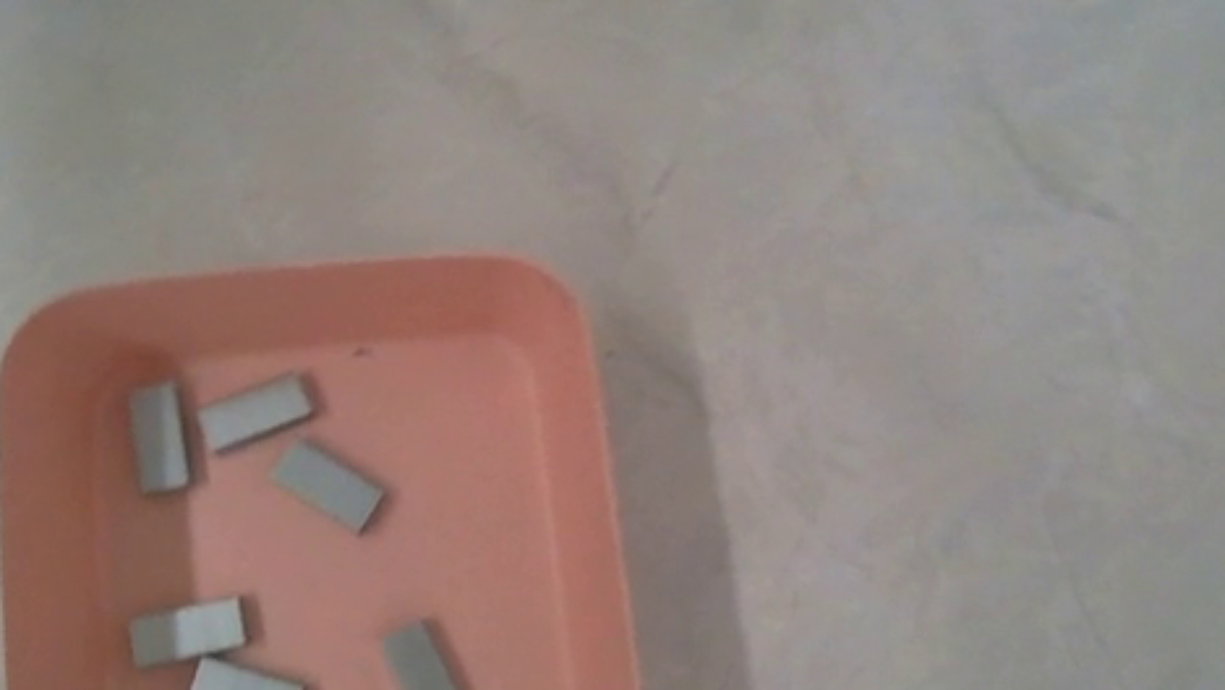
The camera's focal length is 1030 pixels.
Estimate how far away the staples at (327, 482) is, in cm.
26.2
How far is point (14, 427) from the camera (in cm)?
22.3
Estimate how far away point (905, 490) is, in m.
0.285
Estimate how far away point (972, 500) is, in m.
0.287
